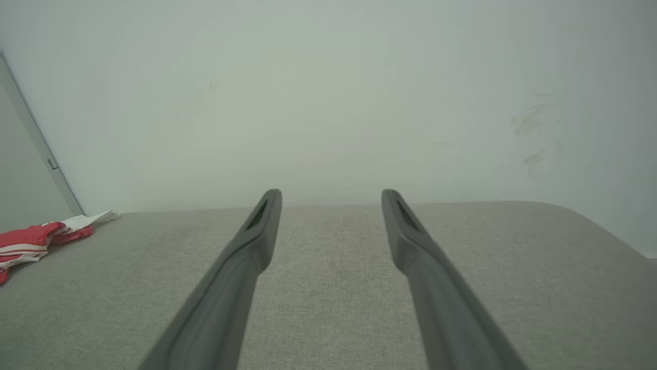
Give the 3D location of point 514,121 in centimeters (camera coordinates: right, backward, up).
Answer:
(41.7, -54.6, 13.7)

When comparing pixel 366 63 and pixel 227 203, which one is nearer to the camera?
pixel 366 63

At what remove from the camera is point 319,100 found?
23.24 inches

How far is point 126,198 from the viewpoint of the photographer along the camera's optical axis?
79.9 cm

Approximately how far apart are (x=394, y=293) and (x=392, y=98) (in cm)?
43.4

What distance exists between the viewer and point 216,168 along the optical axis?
2.295 feet

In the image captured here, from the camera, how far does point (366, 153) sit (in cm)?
62.2

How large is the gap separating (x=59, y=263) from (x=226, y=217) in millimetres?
278

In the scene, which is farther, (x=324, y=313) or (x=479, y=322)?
(x=324, y=313)

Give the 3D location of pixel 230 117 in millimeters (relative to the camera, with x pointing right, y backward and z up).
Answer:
(-247, -639, 165)

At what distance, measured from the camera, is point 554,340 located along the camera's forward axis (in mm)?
211

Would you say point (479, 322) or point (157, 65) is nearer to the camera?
point (479, 322)

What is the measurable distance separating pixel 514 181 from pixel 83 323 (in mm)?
821

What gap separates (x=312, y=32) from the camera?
539 mm

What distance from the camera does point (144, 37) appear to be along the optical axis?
593mm

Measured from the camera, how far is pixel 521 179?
59.0 cm

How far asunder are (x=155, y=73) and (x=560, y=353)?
87.5cm

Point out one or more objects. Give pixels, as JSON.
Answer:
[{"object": "grey vertical strip", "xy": [41, 149]}, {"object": "garment", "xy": [36, 239]}]
